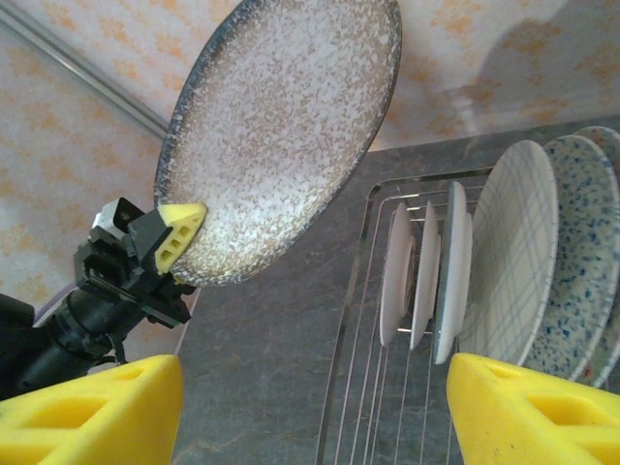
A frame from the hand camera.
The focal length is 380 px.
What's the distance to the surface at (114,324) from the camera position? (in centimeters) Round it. The surface at (114,324) sits about 30 cm away.
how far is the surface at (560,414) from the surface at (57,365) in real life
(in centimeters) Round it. Roughly 34 cm in a straight line.
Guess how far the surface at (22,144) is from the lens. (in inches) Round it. Approximately 26 in.
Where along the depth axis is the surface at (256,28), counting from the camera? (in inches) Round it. Roughly 14 in from the viewpoint.
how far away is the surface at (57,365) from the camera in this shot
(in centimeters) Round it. Close to 30 cm.
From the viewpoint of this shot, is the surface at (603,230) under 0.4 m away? yes
